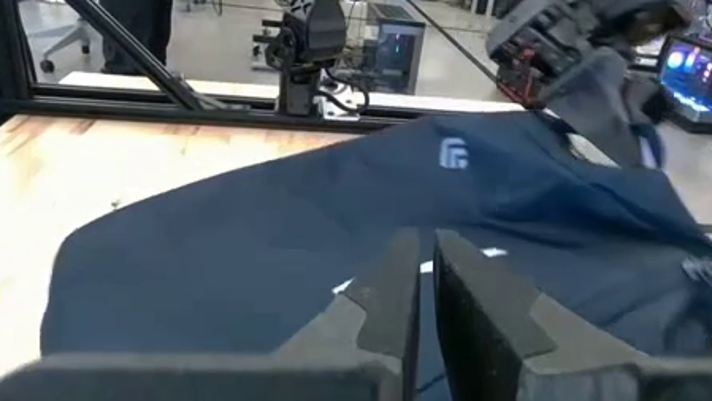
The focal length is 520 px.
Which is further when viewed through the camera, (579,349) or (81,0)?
(81,0)

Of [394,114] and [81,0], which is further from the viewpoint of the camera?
[394,114]

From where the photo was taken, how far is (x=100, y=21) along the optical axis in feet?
2.04

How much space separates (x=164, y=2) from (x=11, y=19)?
1865mm

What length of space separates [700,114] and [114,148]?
3567mm

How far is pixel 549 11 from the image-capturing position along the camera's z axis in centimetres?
34.0

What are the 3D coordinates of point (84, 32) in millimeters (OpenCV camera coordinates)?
(-1701, -1058, 3234)

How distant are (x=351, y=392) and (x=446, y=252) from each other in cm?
6.0

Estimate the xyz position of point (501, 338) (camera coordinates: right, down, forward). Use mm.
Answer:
(18, 17, 64)

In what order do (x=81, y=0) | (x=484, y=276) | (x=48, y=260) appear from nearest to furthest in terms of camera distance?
1. (x=484, y=276)
2. (x=48, y=260)
3. (x=81, y=0)

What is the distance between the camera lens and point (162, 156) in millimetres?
611

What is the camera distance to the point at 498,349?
6.5cm

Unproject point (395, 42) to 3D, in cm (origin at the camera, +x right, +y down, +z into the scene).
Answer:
(23.2, -92.5, 294.3)

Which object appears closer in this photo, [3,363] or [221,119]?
[3,363]

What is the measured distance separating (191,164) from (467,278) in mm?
560

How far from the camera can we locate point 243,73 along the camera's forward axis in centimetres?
303.7

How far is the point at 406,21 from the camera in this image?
2.91 metres

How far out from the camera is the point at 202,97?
69.6 centimetres

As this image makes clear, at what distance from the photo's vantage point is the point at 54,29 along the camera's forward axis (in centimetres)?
327.4

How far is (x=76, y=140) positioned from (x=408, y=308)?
2.137ft

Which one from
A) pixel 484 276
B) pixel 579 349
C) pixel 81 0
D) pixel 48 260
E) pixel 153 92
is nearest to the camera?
pixel 579 349

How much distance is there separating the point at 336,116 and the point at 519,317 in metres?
0.67

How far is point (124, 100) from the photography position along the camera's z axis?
719 mm
